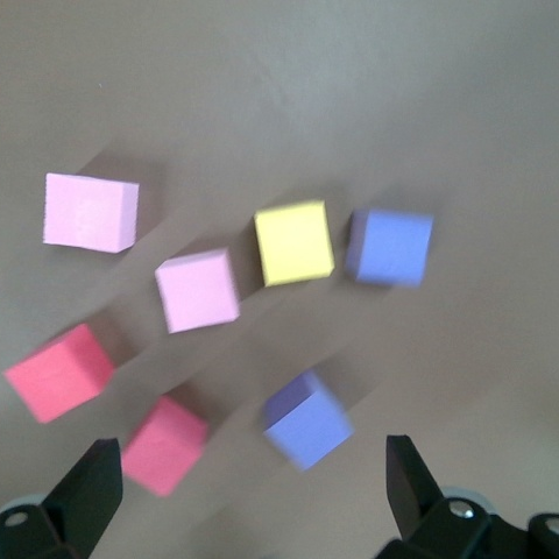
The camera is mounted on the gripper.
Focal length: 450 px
Nudge the pale pink cube at column 196, row 282 a little leftward in the picture: are the pink block at column 69, row 369 and the pale pink cube at column 196, row 282 then further apart or closer together?
closer together

Dragging the pink block at column 69, row 369 to the left in the image: away from the centre or toward the centre?
away from the centre

After rotating the image 360 degrees, does the pale pink cube at column 196, row 282 appear to the left of the purple cube at column 308, row 424?
yes

